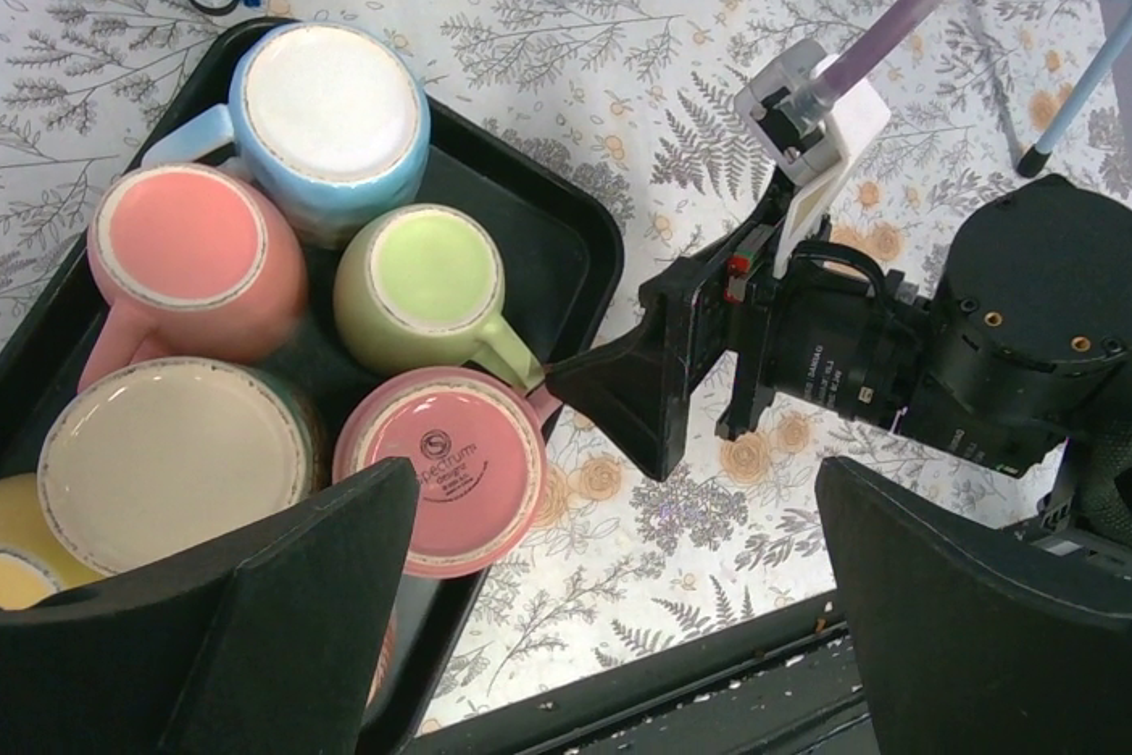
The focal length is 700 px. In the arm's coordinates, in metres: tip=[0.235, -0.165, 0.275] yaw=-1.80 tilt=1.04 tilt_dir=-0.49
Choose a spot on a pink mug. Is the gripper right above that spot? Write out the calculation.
Pink mug: at (444, 417)
Going straight down, the gripper lands at: (475, 455)
Gap right in the image ~ -0.013 m
Gap up in the image ~ 0.015 m
Image right, in the arm's axes = (cos(yaw), sin(yaw)) = (cos(-1.80), sin(-1.80)) = (-0.227, -0.974)
Image up, in the arm's axes = (-sin(yaw), cos(yaw)) = (0.974, -0.227)
Move = gap right * image right + gap up * image up = -0.013 * (-0.227, -0.974) + 0.015 * (0.974, -0.227) = (0.018, 0.009) m
Target = tip + move = (0.235, -0.165) + (0.018, 0.009) = (0.253, -0.156) m
Length of the move = sqrt(0.018**2 + 0.009**2) = 0.02012 m
Lined up (within 0.02 m)? 0.02012 >= 0.02, so no
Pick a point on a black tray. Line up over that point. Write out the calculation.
Black tray: at (553, 229)
Going straight down, the gripper lands at: (475, 455)
Gap right in the image ~ 0.067 m
Gap up in the image ~ 0.137 m
Image right, in the arm's axes = (cos(yaw), sin(yaw)) = (cos(-1.80), sin(-1.80)) = (-0.227, -0.974)
Image up, in the arm's axes = (-sin(yaw), cos(yaw)) = (0.974, -0.227)
Move = gap right * image right + gap up * image up = 0.067 * (-0.227, -0.974) + 0.137 * (0.974, -0.227) = (0.118, -0.096) m
Target = tip + move = (0.235, -0.165) + (0.118, -0.096) = (0.353, -0.261) m
Length of the move = sqrt(0.118**2 + (-0.096)**2) = 0.152 m
Lined up before the move (within 0.02 m)? 0.152 >= 0.02, so no
